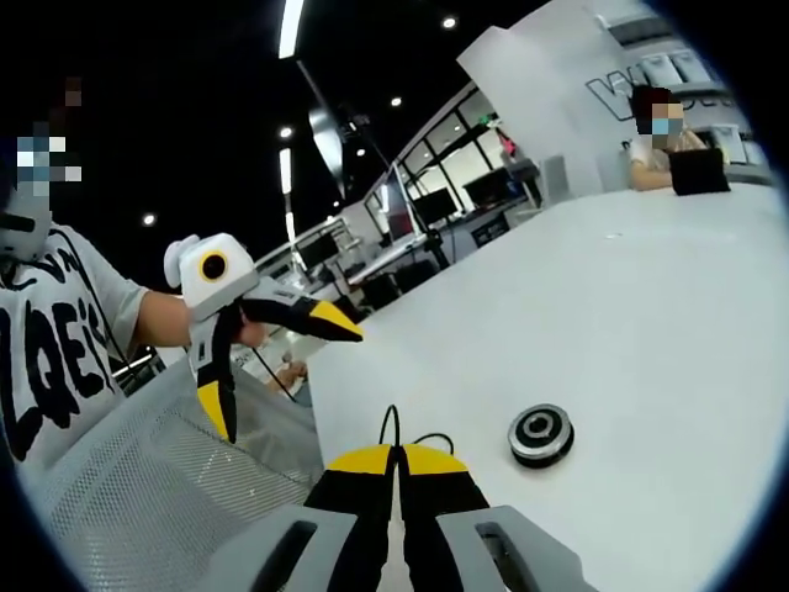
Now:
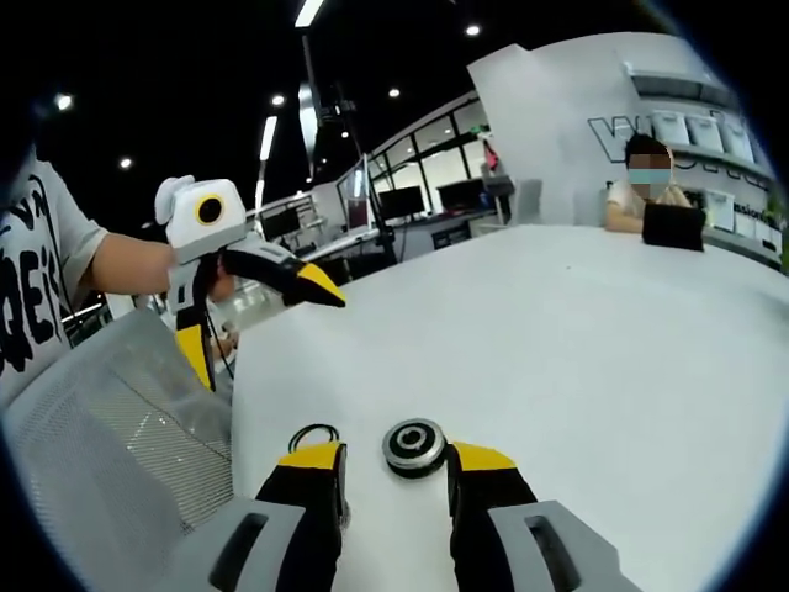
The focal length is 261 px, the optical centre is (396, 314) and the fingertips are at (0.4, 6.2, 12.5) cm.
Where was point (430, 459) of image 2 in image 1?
[558, 446]
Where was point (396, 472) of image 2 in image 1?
[523, 464]
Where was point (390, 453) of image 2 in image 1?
[517, 444]
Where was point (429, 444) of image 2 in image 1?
[556, 430]
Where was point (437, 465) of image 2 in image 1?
[563, 452]
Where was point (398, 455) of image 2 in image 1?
[527, 445]
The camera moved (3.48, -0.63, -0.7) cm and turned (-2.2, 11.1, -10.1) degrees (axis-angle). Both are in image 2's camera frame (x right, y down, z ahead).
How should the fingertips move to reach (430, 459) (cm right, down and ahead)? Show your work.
Match in image 1: (558, 446)
Lens distortion: too large to triangulate
Estimated depth ≈ 14.2 cm
Right of the camera ≈ 2.0 cm
Down from the camera ≈ 8.9 cm
From the fingertips = (right, down, depth) − fingertips = (2.0, 8.9, 14.2) − (0.4, 6.2, 12.5) = (1.6, 2.7, 1.7) cm
If I closed now, would that point be between the fingertips? no
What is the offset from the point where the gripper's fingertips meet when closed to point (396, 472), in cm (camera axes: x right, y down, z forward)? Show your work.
Match in image 1: (523, 464)
Lens distortion: too large to triangulate
Estimated depth ≈ 15.1 cm
Right of the camera ≈ 0.0 cm
Down from the camera ≈ 10.6 cm
From the fingertips = (right, down, depth) − fingertips = (0.0, 10.6, 15.1) − (0.4, 6.2, 12.5) = (-0.4, 4.4, 2.6) cm
If I closed now, would that point be between the fingertips? no
